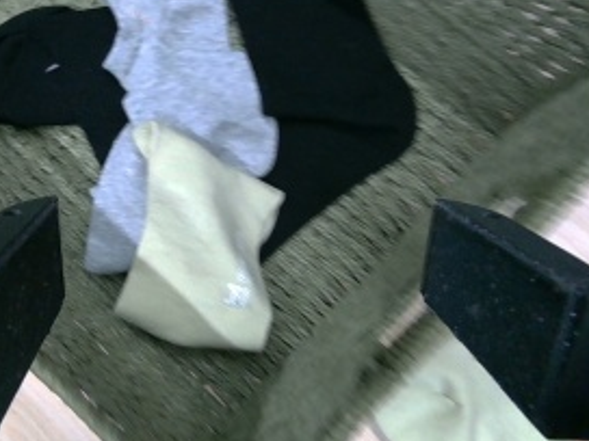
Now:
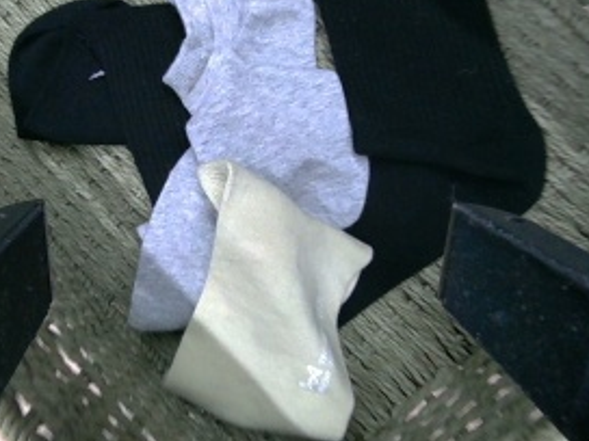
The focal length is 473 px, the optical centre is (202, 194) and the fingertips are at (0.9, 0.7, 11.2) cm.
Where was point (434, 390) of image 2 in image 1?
[345, 309]
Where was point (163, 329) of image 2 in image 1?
[114, 270]
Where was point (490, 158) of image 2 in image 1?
[371, 112]
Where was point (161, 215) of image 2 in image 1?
[107, 175]
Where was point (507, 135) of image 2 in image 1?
[385, 93]
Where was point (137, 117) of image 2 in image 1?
[86, 100]
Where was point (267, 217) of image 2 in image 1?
[188, 163]
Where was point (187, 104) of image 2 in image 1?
[123, 84]
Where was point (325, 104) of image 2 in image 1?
[238, 78]
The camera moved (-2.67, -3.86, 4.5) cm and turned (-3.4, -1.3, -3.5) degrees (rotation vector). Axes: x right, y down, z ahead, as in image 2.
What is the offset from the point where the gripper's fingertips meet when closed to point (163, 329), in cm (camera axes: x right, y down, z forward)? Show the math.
Same point in image 1: (114, 270)
Lens distortion: small
Without the rotation = (114, 270) rotated by (3.4, 1.3, 3.5) degrees = (122, 236)
Parallax in y = 236 - 329 = -93 px
Pixels from centre = 236 - 194 = 42 px
Depth = (focal length · move down - pixels from centre · move ahead) / parallax = (473 · (-3.86) - 42 · 4.5) / (-93) = (-1825.78 - 189) / (-93) = -2014.78 / (-93) = 21.7 cm
Right of the camera = (x - centre x) · depth / focal length = (163 - 202) · 21.7 / 473 = -1.8 cm
Down from the camera = (y - centre y) · depth / focal length = (329 - 194) · 21.7 / 473 = 6.2 cm
From the fingertips = (right, down, depth) - fingertips = (-1.8, 6.2, 21.7) - (0.9, 0.7, 11.2) = (-2.7, 5.5, 10.5) cm
Between the fingers? no
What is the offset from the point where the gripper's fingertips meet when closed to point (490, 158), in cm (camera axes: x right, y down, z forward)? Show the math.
Same point in image 1: (371, 112)
Lens distortion: small
Without the rotation = (371, 112) rotated by (3.4, 1.3, 3.5) degrees = (391, 93)
Parallax in x = 391 - 490 = -99 px
Pixels from centre = 391 - 202 = 189 px
Depth = (focal length · move right - pixels from centre · move ahead) / parallax = (473 · (-2.67) - 189 · 4.5) / (-99) = (-1262.91 - 850.5) / (-99) = -2113.41 / (-99) = 21.3 cm
Right of the camera = (x - centre x) · depth / focal length = (490 - 202) · 21.3 / 473 = 13.0 cm
Down from the camera = (y - centre y) · depth / focal length = (158 - 194) · 21.3 / 473 = -1.6 cm
From the fingertips = (right, down, depth) - fingertips = (13.0, -1.6, 21.3) - (0.9, 0.7, 11.2) = (12.1, -2.3, 10.1) cm
Between the fingers? no
